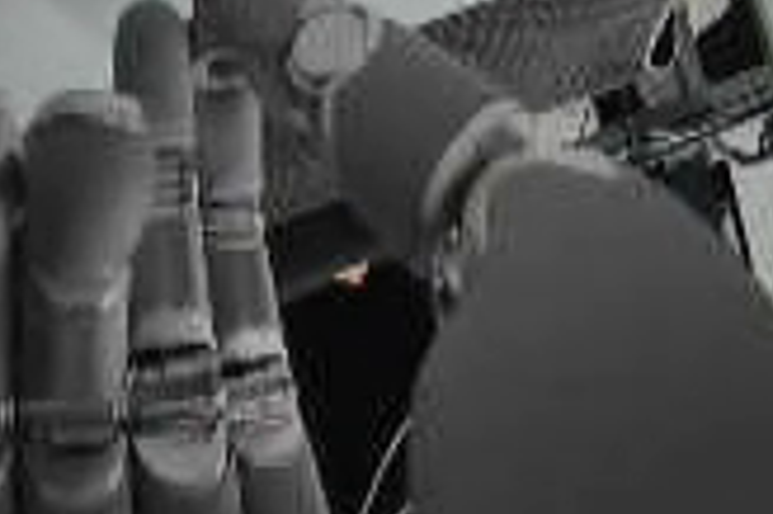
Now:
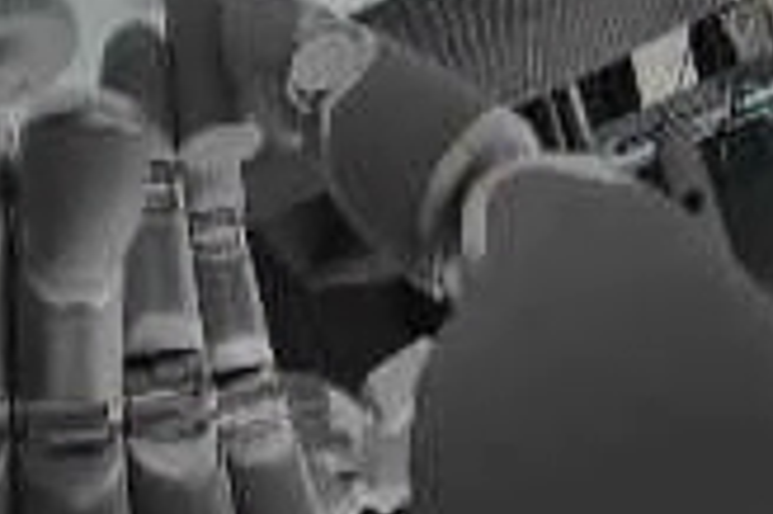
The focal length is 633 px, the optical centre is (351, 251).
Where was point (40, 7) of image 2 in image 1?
out of view
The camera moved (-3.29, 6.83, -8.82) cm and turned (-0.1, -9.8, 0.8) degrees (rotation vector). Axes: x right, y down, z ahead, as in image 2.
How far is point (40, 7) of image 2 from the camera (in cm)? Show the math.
Same point in image 1: out of view, so can't triangulate
Estimated depth ≈ 22.8 cm
